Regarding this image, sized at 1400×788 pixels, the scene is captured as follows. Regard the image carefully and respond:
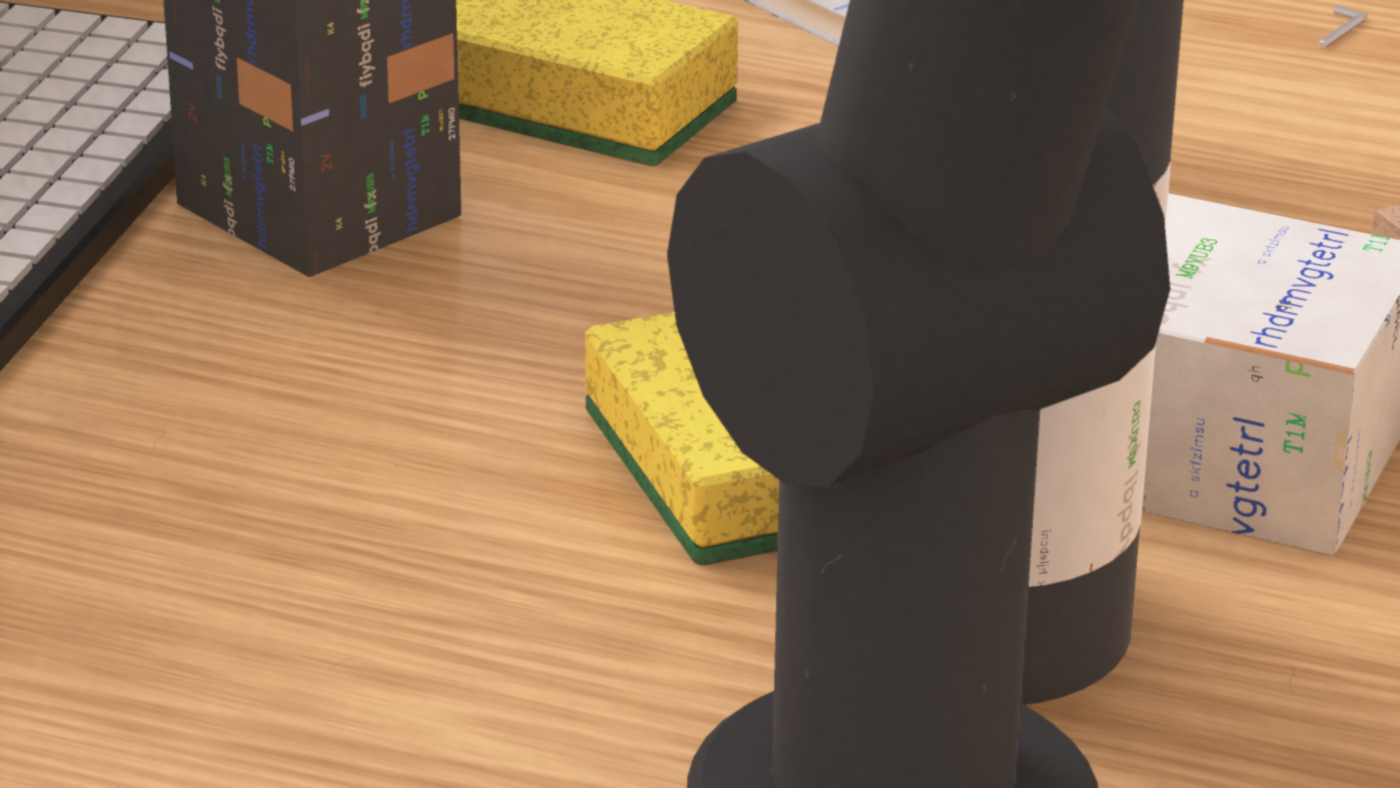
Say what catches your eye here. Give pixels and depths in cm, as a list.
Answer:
- hex key [1345, 27]: 144.2 cm

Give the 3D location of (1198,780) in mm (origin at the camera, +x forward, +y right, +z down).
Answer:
(1014, 137, 106)

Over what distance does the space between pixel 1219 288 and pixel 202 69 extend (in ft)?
1.196

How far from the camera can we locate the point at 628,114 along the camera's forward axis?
1.330 meters

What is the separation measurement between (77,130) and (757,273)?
527 millimetres

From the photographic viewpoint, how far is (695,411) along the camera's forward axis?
1.125 meters

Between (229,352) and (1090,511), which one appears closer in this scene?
(1090,511)

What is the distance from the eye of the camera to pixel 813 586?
0.901 m

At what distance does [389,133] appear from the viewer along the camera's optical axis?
126.1 cm

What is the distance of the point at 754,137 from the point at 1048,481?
0.378 metres

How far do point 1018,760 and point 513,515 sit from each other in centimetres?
22.6

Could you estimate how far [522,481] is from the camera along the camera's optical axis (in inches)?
45.14

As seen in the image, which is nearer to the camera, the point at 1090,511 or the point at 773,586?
the point at 1090,511

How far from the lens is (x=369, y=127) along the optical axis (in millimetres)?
1253

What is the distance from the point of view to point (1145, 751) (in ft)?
3.365

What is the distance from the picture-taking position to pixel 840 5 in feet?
4.686

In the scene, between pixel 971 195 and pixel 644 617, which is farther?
pixel 644 617

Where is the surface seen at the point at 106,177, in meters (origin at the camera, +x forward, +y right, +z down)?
(1.287, -0.207, -0.075)
